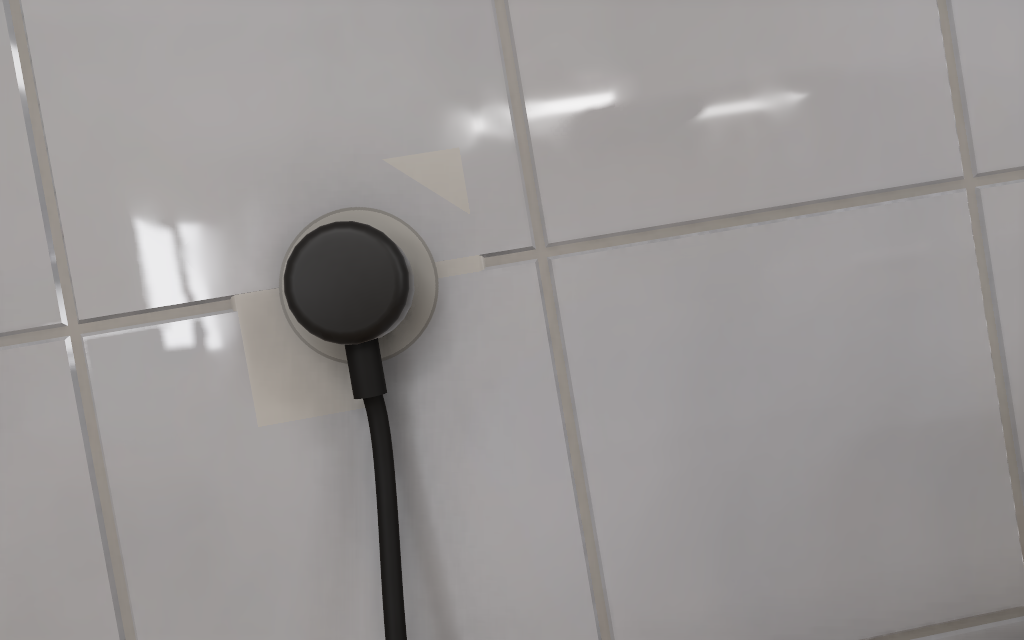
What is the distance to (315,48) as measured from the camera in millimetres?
203

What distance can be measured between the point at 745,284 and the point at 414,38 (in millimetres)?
135

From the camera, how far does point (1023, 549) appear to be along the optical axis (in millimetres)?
221

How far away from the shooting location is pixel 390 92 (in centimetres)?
20.5

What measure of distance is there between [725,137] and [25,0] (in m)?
0.23

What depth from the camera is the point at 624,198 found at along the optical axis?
0.690 feet

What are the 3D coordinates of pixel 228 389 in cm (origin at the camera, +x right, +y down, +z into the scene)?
(-9.0, 2.2, 20.3)

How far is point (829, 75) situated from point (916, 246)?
0.214ft

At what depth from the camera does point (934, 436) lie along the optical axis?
21.8cm

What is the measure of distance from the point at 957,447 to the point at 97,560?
28.6 centimetres

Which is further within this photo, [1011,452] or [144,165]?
[1011,452]

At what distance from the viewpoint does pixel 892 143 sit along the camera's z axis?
216 mm

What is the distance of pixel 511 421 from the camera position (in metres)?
0.21

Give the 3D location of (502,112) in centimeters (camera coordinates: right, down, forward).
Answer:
(-0.3, -6.8, 20.7)

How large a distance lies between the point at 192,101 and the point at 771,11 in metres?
0.19

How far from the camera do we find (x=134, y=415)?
0.20m

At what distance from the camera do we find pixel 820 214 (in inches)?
8.45

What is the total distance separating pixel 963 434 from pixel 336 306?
21.3cm

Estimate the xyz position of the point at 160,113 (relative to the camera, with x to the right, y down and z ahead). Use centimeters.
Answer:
(-11.1, -6.5, 20.0)

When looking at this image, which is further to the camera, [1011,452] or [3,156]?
[1011,452]
